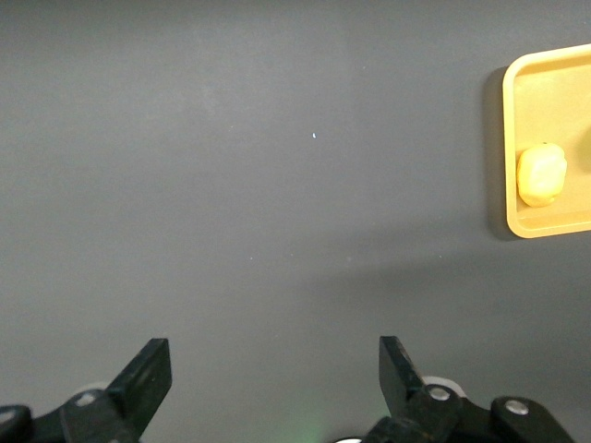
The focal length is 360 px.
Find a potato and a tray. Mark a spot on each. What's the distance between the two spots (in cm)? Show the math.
Potato: pixel (542, 176), depth ≈ 50.1 cm
Tray: pixel (554, 102), depth ≈ 52.0 cm
Gap in the image plane ≈ 11.5 cm
Depth gap = 52.0 - 50.1 = 1.9 cm
Straight-line distance = sqrt(gap in the image plane^2 + depth gap^2) = sqrt(11.5^2 + 1.9^2) = 11.7 cm
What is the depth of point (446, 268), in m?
0.579
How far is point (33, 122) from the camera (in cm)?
54.8
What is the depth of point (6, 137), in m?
0.555
